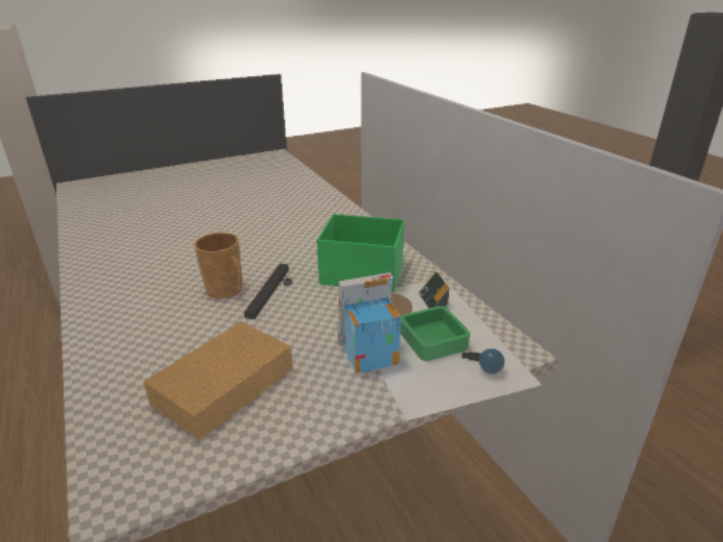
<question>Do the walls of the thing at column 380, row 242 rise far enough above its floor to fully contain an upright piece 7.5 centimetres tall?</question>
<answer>Yes.</answer>
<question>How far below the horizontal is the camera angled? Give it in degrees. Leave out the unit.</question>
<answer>30</answer>
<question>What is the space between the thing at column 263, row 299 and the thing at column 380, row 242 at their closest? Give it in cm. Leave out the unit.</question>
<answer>8.6</answer>
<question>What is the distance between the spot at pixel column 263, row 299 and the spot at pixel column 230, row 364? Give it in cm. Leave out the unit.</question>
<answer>25.2</answer>
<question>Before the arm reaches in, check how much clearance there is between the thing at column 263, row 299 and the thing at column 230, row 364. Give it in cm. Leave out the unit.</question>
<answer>7.6</answer>
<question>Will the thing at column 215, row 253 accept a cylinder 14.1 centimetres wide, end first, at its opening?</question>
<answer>No.</answer>
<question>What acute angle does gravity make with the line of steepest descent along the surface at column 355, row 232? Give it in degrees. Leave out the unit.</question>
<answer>0</answer>
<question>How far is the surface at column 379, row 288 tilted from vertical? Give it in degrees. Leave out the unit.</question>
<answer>10</answer>
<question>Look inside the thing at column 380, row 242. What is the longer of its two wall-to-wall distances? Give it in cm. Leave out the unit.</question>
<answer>16.3</answer>
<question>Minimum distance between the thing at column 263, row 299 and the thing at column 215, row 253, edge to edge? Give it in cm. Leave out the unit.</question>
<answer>3.5</answer>
